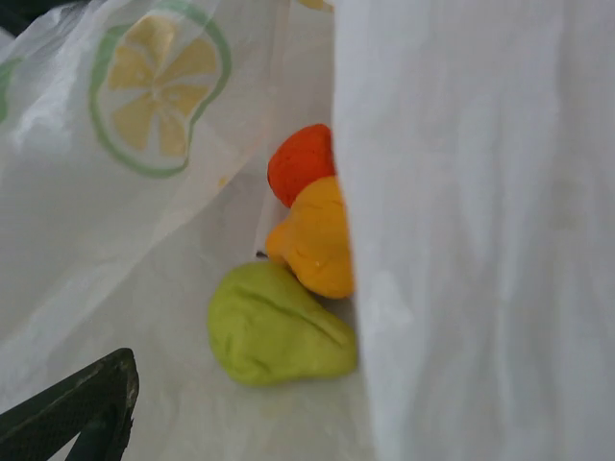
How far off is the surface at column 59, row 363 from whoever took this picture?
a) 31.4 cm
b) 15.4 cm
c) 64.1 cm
a
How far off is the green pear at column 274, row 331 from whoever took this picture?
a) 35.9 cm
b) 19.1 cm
b
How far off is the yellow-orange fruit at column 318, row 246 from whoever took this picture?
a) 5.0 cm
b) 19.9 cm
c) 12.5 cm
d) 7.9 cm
b
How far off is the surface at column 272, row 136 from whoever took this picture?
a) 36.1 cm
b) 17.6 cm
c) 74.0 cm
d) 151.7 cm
a
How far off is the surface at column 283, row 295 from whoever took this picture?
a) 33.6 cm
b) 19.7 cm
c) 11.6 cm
b
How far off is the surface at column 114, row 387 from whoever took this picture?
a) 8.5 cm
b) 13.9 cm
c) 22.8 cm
a
